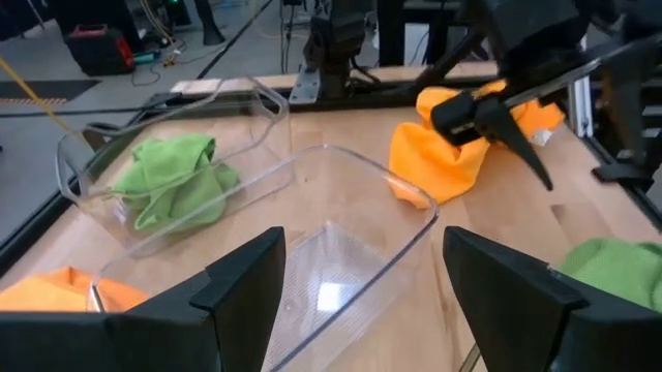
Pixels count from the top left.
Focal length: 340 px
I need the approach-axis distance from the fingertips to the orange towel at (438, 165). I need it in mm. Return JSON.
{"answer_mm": 308}
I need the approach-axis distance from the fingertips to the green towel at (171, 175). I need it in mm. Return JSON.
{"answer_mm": 288}
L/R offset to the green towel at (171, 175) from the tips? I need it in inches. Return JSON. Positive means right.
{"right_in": -8.2}
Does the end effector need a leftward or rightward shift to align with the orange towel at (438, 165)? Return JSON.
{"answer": "right"}
